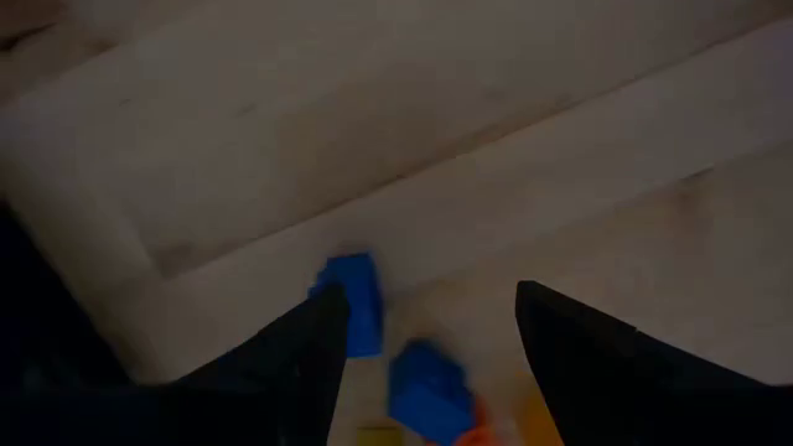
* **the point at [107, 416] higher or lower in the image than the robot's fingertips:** lower
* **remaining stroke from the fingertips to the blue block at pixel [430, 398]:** 3 centimeters
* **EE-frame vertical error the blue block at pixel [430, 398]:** 7 centimeters down
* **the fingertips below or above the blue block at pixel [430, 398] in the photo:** above
